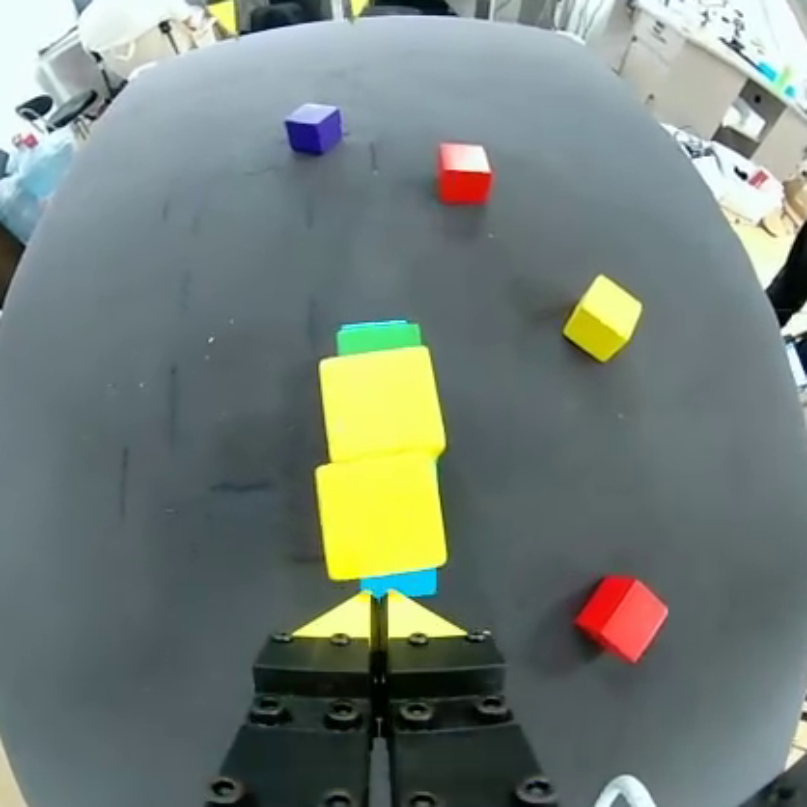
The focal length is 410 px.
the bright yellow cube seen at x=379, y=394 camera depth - 4 inches
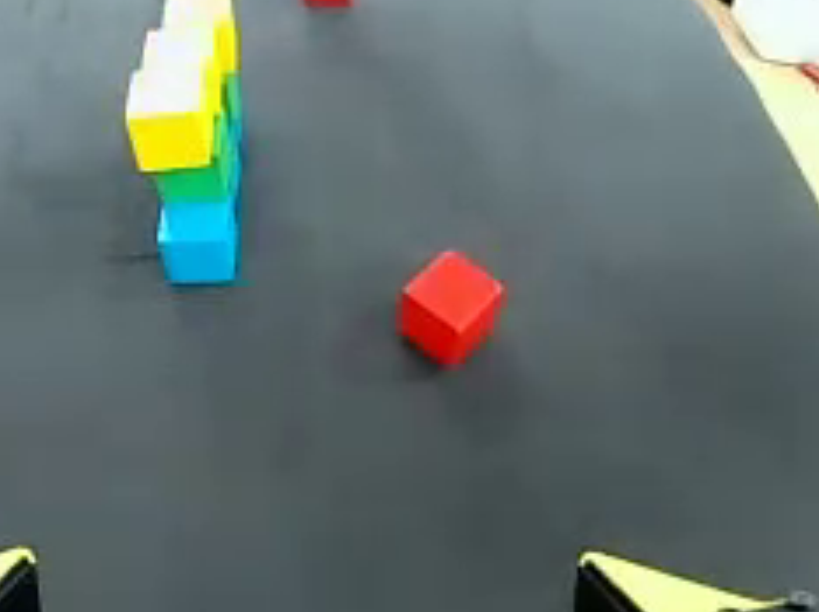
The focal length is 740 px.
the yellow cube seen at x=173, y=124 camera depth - 11 inches
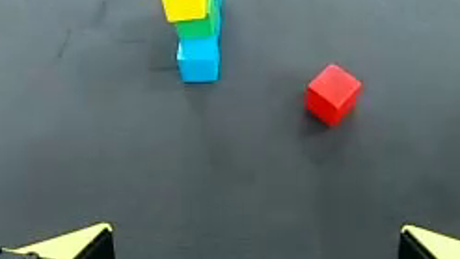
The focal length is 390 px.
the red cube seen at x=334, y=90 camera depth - 12 inches
